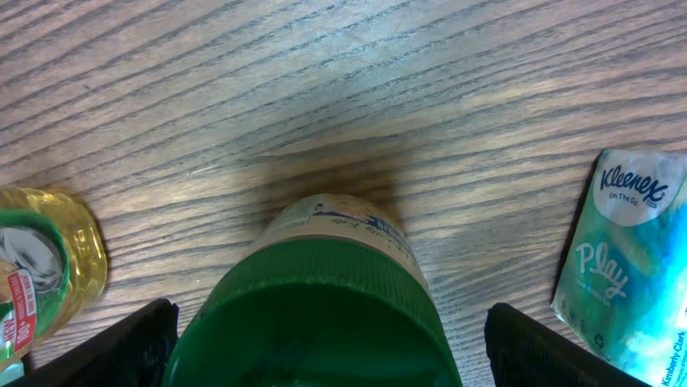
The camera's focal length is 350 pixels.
Query: For a straight-on approach to the green ribbed lid near 321,312, what lateral and vertical repositioning does the gripper need first in centimetres?
Result: Left 0 cm, up 2 cm.
Query: gripper pushed 1.6 cm where it points... still short of the Kleenex tissue pack near 616,263? Reply YES or NO.
Result: YES.
Query: Quick one: lateral offset from the jaws to the Kleenex tissue pack near 616,263 in centimetres?
Result: Right 10 cm.
